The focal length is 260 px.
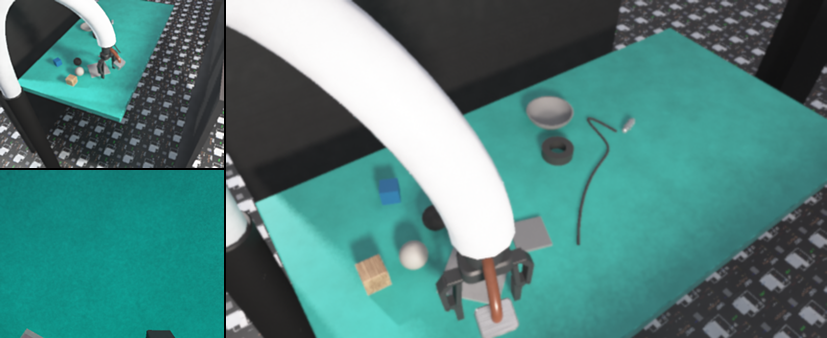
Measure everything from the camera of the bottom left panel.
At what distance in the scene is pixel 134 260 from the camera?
10.9 centimetres

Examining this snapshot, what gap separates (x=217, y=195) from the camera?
104 millimetres

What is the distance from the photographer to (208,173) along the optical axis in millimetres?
102

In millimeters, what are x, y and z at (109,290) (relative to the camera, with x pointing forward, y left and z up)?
(112, 1, -16)

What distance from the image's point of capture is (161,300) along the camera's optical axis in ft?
0.381

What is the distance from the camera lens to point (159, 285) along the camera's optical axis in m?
0.114

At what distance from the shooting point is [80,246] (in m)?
0.105

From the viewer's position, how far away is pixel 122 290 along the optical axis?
0.371 ft

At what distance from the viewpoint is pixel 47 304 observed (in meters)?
0.112

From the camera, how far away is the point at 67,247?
105 mm

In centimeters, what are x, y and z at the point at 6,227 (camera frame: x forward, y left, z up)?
(10.0, 4.1, 1.1)

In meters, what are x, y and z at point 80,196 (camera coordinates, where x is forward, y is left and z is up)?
(0.099, 0.012, 0.022)
